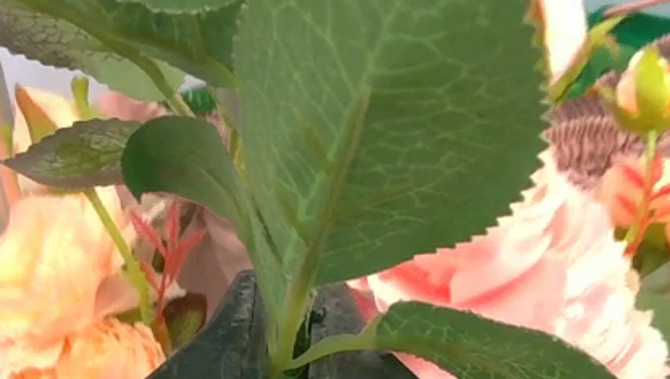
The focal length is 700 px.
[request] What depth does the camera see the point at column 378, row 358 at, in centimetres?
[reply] 10 cm
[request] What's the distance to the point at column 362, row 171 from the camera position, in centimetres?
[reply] 8 cm
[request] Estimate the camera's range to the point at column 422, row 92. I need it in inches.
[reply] 3 in
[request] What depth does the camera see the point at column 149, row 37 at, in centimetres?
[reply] 9 cm
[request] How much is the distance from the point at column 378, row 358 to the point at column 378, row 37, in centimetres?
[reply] 5 cm
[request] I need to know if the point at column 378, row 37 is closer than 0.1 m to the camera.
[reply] yes
